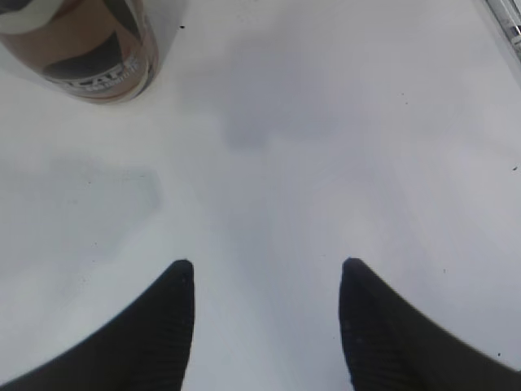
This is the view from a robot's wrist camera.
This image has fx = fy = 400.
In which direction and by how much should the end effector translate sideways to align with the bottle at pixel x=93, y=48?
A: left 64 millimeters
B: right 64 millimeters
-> A
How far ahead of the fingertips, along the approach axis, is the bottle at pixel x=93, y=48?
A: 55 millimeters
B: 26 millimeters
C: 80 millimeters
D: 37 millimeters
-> A
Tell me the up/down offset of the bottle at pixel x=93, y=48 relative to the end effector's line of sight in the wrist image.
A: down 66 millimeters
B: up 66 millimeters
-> B
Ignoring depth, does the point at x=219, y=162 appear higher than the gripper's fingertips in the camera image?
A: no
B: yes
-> B
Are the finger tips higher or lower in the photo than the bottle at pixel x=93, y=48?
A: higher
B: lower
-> B
